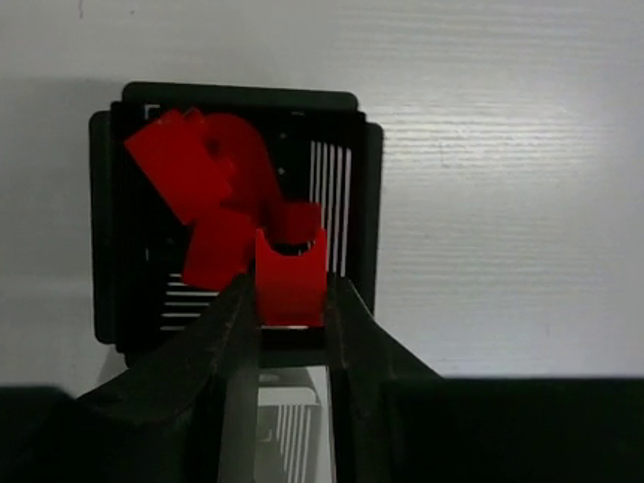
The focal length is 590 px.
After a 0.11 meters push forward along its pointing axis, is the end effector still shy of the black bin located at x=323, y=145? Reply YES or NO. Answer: NO.
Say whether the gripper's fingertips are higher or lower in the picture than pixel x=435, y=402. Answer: Higher.
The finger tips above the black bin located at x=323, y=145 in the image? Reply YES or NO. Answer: NO.
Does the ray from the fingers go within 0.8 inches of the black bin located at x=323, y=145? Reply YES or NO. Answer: NO.
